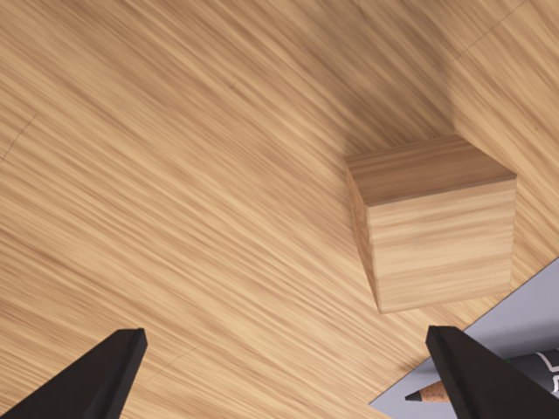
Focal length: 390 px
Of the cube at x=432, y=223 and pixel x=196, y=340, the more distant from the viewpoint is pixel x=196, y=340.
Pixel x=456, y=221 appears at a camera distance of 0.120 meters.
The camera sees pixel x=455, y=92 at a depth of 0.146 meters.
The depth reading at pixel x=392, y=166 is 0.138 meters.
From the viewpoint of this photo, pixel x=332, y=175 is 0.161 meters away.
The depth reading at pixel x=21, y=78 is 0.143 meters.
